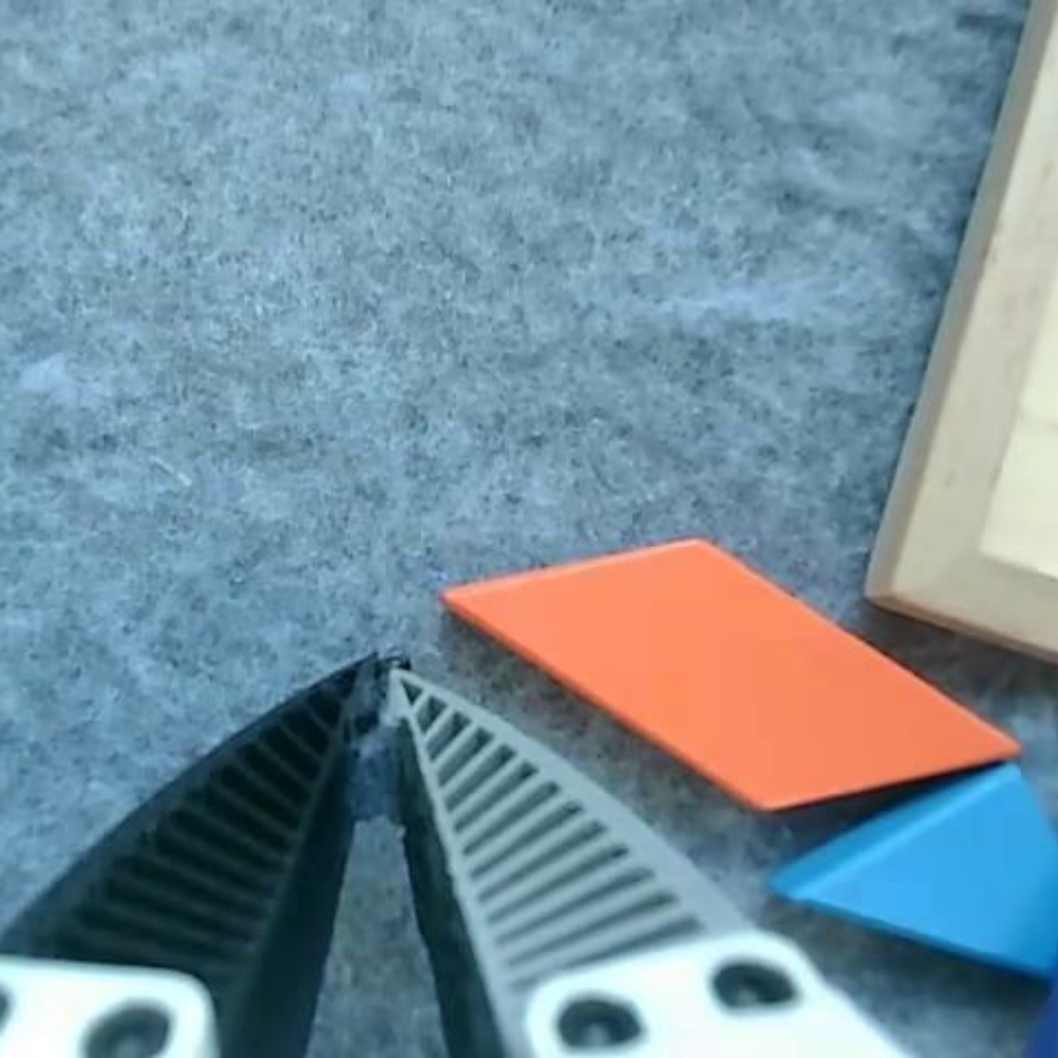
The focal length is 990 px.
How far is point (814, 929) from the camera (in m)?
0.130
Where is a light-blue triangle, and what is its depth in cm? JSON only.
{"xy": [946, 873], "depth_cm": 12.2}
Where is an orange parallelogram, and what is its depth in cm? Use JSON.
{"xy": [706, 664], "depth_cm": 12.4}
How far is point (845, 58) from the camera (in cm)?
14.0
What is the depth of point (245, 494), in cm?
13.3
